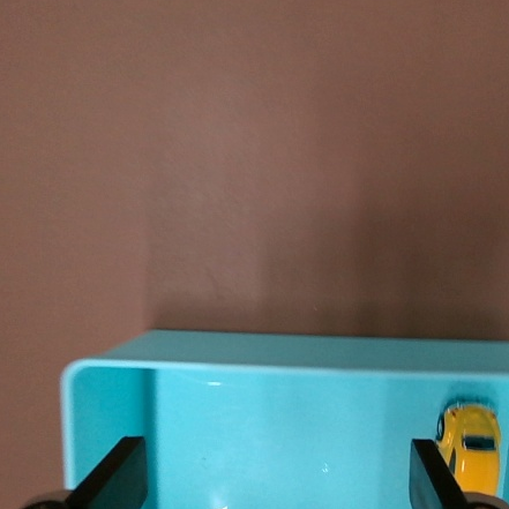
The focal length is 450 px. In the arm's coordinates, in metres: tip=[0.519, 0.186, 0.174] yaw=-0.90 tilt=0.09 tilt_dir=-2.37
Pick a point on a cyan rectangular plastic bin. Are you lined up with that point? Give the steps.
Cyan rectangular plastic bin: pixel (277, 434)
Going straight down, the gripper lands at: (287, 373)
Error right in the image: about -0.013 m
Error up in the image: about -0.087 m
Image right, in the arm's axes = (cos(yaw), sin(yaw)) = (cos(-0.90), sin(-0.90)) = (0.622, -0.783)
Image up, in the arm's axes = (-sin(yaw), cos(yaw)) = (0.783, 0.622)
Move = error right * image right + error up * image up = -0.013 * (0.622, -0.783) + (-0.087) * (0.783, 0.622) = (-0.076, -0.044) m
New position = tip + move = (0.519, 0.186) + (-0.076, -0.044) = (0.443, 0.142) m
Length of the move = sqrt((-0.076)^2 + (-0.044)^2) = 0.088 m
Lined up (within 0.02 m)? 0.088 >= 0.02, so no
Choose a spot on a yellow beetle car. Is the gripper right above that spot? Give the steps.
Yellow beetle car: pixel (468, 434)
Going straight down, the gripper lands at: (287, 373)
Error right in the image: about 0.122 m
Error up in the image: about -0.074 m
Image right, in the arm's axes = (cos(yaw), sin(yaw)) = (cos(-0.90), sin(-0.90)) = (0.622, -0.783)
Image up, in the arm's axes = (-sin(yaw), cos(yaw)) = (0.783, 0.622)
Move = error right * image right + error up * image up = 0.122 * (0.622, -0.783) + (-0.074) * (0.783, 0.622) = (0.018, -0.142) m
New position = tip + move = (0.519, 0.186) + (0.018, -0.142) = (0.537, 0.044) m
Length of the move = sqrt(0.018^2 + (-0.142)^2) = 0.143 m
Lined up (within 0.02 m)? 0.143 >= 0.02, so no
